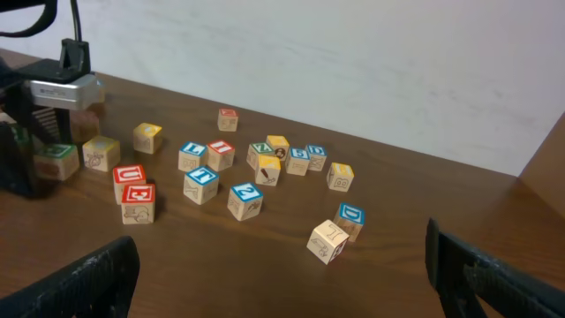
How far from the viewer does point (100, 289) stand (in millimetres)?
72

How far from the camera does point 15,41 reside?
0.584 m

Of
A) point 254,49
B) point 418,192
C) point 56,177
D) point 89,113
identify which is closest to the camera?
point 56,177

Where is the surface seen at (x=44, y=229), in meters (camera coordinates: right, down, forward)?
(-0.224, 0.068, 0.270)

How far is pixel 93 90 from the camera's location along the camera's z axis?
28.4cm

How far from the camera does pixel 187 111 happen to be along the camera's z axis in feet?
1.790

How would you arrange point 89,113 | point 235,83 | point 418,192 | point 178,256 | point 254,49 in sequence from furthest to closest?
point 235,83
point 254,49
point 418,192
point 89,113
point 178,256

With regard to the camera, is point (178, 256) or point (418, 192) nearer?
point (178, 256)

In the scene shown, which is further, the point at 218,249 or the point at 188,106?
the point at 188,106

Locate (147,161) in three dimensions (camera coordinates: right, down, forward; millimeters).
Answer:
(-181, 5, 393)

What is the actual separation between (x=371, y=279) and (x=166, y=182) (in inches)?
10.64

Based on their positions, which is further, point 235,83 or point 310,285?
point 235,83

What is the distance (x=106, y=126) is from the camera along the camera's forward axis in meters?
0.441

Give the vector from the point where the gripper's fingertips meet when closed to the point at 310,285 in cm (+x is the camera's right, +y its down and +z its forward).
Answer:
(3.1, 9.4, 19.2)

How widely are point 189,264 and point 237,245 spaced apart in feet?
0.175

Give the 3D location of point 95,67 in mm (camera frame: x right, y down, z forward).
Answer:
(-389, -190, 600)

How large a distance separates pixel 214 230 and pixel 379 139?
0.450 metres

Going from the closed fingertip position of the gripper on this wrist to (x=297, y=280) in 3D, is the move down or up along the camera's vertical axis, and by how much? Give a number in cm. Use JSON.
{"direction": "down", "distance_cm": 8.9}

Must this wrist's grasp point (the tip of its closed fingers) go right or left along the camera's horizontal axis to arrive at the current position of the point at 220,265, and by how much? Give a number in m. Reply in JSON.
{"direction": "left", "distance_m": 0.059}

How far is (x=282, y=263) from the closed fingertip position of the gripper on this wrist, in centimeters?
22.1

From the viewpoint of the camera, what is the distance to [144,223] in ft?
0.994

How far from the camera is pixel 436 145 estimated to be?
0.637m

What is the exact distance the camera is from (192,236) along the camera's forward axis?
0.305 m

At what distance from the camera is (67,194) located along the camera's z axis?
311mm

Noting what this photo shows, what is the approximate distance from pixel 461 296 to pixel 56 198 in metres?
0.367

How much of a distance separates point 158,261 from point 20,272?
105 millimetres

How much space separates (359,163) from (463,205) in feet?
0.623
